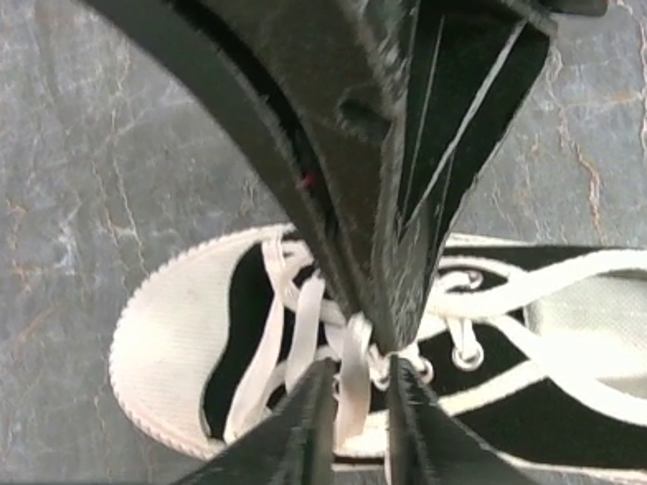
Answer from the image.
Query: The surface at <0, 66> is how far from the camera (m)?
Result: 0.348 m
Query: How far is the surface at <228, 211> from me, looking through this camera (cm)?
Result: 29.6 cm
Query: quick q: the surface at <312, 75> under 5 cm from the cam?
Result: No
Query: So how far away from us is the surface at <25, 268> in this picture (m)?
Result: 0.303 m
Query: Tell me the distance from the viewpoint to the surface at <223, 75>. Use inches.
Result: 3.8 in
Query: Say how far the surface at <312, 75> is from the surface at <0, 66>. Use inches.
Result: 12.3 in
